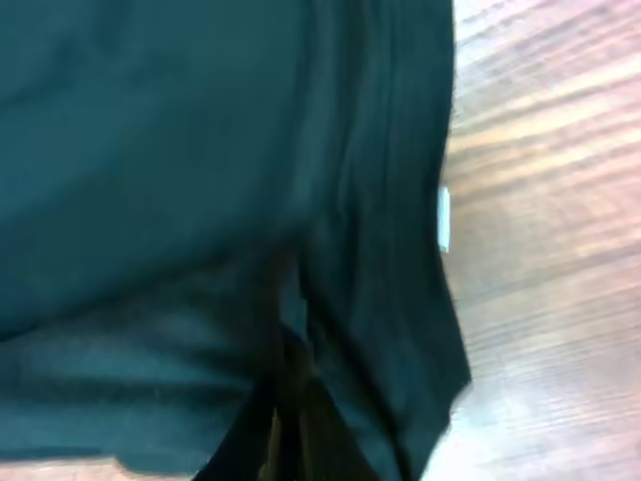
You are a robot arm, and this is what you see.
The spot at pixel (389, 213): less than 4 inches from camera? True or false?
false
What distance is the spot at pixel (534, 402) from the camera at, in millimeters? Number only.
214
